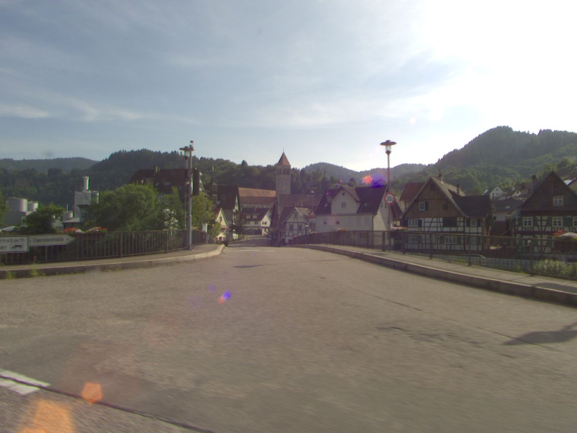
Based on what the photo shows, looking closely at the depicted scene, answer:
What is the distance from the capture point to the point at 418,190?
6585cm

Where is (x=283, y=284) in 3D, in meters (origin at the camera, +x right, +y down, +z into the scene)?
(-0.12, 1.56, 9.67)

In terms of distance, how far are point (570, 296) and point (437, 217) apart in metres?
56.7

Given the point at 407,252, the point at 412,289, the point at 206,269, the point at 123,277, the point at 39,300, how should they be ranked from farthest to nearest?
the point at 407,252 → the point at 206,269 → the point at 123,277 → the point at 412,289 → the point at 39,300

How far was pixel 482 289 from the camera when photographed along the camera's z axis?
9203mm

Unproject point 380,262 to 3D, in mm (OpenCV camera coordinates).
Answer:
(3420, 1647, 14706)

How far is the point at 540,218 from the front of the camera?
5442cm

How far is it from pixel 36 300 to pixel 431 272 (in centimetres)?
960

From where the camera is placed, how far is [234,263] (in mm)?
14820

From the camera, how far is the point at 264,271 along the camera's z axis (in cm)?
1240

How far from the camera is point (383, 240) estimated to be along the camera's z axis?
60.4 feet

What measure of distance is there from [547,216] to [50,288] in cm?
6057

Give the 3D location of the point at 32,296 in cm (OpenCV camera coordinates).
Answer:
(-529, 159, 837)

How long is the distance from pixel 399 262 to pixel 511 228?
2379 inches

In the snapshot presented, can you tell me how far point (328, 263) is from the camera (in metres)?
14.9

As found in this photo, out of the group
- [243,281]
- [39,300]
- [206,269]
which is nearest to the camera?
[39,300]

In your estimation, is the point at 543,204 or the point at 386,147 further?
the point at 543,204

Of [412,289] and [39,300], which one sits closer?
[39,300]

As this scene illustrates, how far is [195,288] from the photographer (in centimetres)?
903

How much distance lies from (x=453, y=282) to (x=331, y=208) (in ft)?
210

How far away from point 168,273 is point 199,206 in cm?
4625

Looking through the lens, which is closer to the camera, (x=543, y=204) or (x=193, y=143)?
(x=193, y=143)

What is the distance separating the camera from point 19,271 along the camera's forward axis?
11279 mm
